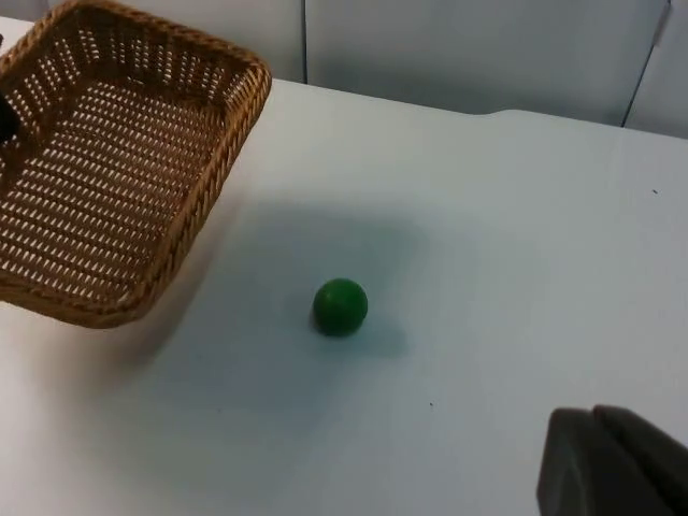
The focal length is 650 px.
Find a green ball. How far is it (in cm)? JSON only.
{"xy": [340, 303], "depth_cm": 51.7}
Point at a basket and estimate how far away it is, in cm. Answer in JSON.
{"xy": [137, 106], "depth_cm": 61.2}
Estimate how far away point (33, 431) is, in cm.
46.4
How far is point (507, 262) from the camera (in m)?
0.607
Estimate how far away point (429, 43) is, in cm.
80.5
